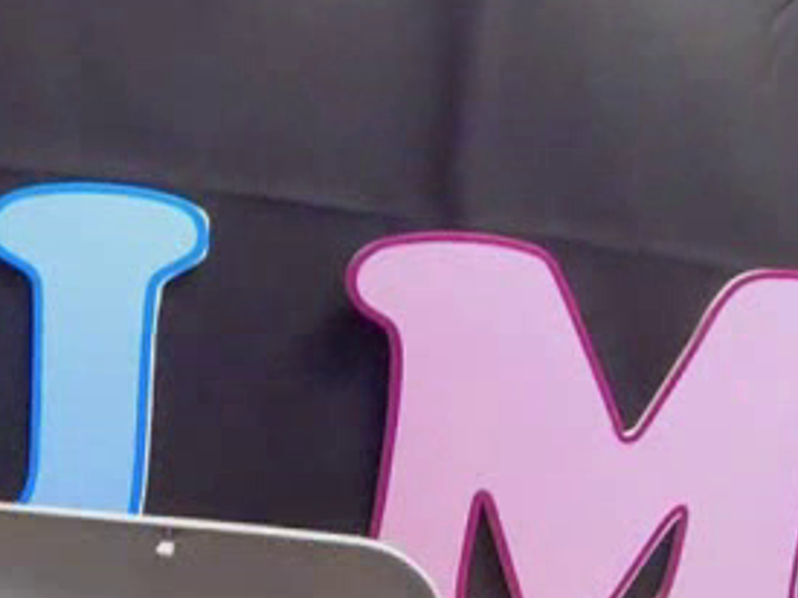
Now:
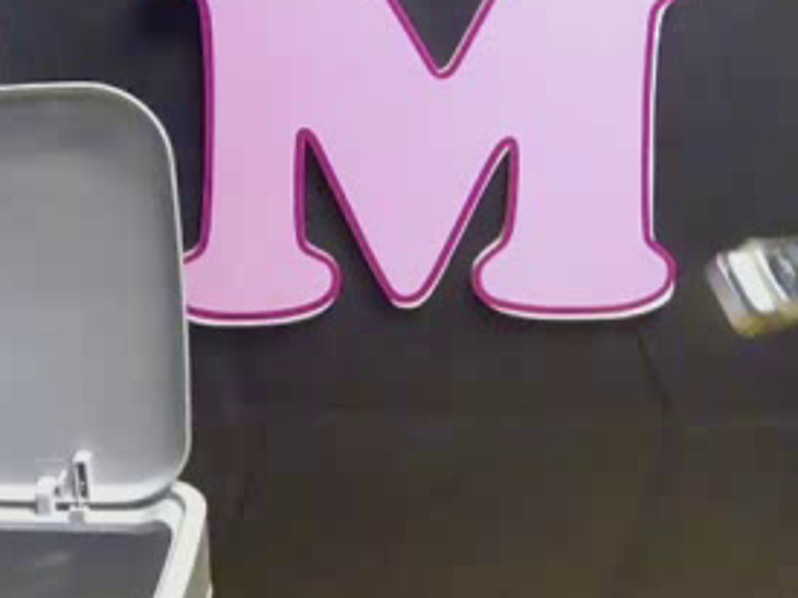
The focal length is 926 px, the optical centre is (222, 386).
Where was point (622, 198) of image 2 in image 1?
[776, 565]
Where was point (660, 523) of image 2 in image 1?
out of view
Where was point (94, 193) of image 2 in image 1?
out of view
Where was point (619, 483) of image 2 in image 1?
out of view
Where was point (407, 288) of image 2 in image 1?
out of view
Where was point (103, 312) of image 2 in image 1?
out of view
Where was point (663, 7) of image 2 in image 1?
out of view
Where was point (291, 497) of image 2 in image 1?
out of view
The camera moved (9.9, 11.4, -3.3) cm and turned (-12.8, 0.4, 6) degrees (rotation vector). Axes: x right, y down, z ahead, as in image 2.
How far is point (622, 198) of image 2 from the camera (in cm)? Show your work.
Same point in image 1: (776, 565)
Lens distortion: too large to triangulate
Depth: about 57.9 cm
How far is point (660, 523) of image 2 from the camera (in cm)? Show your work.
Same point in image 1: out of view, so can't triangulate
Depth: about 69.4 cm
